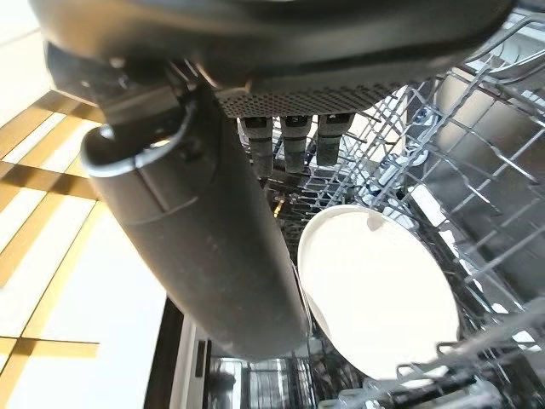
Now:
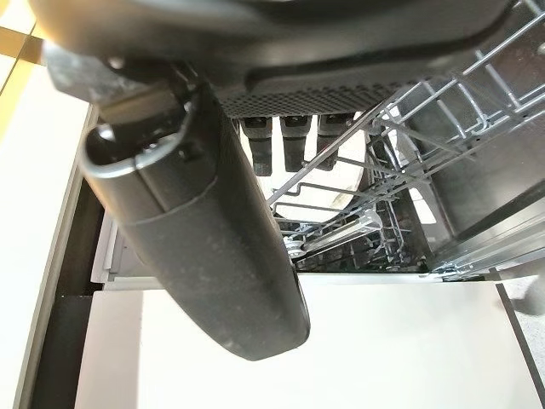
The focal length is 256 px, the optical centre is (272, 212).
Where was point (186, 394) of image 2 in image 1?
out of view
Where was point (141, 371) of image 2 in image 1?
out of view
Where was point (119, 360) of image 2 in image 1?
out of view
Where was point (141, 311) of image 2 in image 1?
out of view
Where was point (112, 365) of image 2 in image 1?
out of view
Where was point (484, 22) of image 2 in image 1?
on the gripper
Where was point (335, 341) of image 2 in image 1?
out of view
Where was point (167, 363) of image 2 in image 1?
out of view
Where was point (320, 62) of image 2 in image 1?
on the gripper
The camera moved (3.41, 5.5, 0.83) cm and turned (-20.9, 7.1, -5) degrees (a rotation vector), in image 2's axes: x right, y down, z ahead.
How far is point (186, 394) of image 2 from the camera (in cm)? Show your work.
Same point in image 1: out of view, so can't triangulate
Depth ≈ 20.5 cm
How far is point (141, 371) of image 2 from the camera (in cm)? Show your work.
Same point in image 1: out of view, so can't triangulate
Depth ≈ 19.6 cm
